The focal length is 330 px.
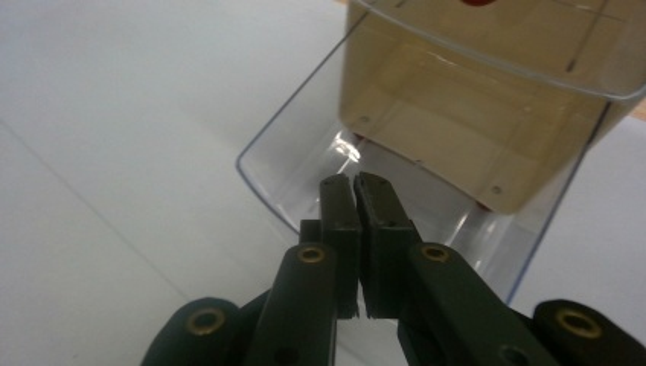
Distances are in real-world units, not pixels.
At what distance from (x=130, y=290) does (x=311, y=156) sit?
5.16 inches

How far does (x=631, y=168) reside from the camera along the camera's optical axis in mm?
227

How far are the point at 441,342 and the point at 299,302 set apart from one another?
0.03 m

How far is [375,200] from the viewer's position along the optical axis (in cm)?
8.7

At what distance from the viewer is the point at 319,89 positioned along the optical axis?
0.589 ft

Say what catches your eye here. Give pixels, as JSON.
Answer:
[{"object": "clear tray", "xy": [425, 206]}]

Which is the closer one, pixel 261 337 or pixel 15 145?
pixel 261 337

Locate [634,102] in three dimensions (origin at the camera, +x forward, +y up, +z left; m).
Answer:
(0.116, 0.028, -0.110)

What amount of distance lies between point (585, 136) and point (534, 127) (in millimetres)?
73

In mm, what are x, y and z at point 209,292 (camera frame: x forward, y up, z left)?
(179, -59, 61)

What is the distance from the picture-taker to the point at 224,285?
181mm

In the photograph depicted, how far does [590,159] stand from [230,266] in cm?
25.2

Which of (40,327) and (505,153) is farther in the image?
(505,153)

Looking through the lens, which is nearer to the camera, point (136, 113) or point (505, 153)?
point (505, 153)

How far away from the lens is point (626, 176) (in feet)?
0.73

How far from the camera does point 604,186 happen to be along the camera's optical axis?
218 millimetres

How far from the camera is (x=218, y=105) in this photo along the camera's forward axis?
0.26 metres

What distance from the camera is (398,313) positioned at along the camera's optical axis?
77 millimetres
